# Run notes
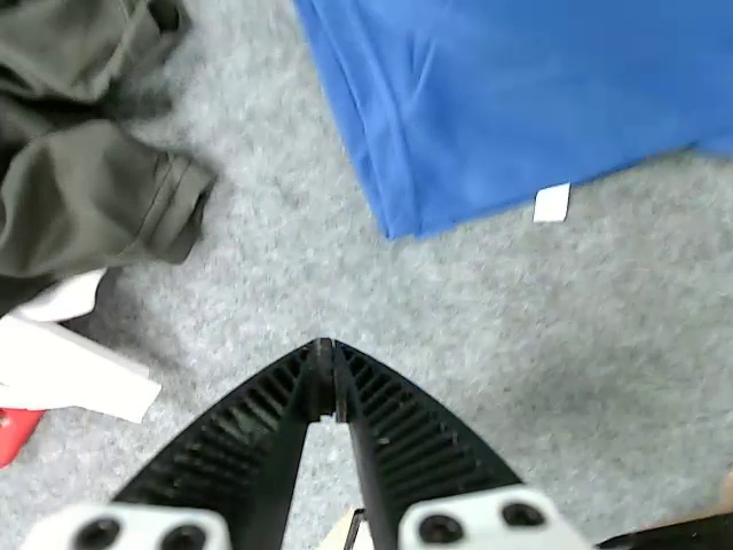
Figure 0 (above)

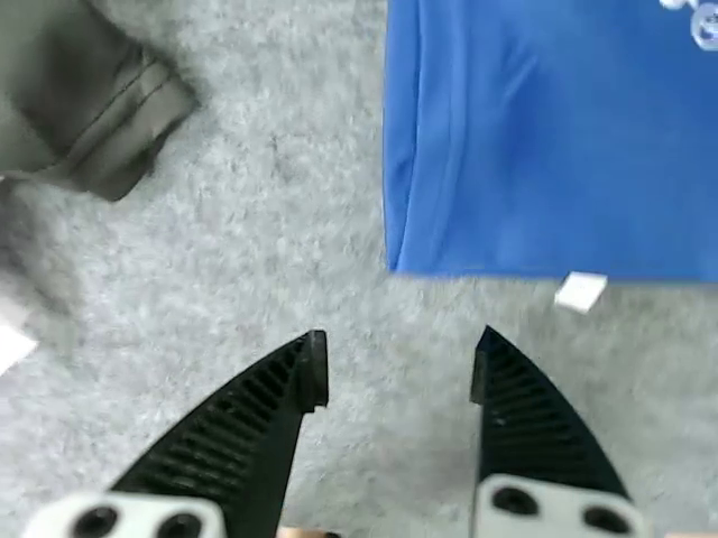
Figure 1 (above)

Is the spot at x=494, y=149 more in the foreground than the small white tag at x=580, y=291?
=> yes
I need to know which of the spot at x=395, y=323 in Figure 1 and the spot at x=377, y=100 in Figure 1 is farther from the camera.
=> The spot at x=395, y=323 in Figure 1, it's more distant.
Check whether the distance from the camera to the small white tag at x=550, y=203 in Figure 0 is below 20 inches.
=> yes
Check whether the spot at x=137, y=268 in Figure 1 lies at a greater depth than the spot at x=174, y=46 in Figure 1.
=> yes
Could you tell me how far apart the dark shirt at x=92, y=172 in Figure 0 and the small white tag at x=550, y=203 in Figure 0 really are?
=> I get 7.7 inches.
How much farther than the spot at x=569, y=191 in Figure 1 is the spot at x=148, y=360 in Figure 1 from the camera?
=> Around 1.3 inches, I think.
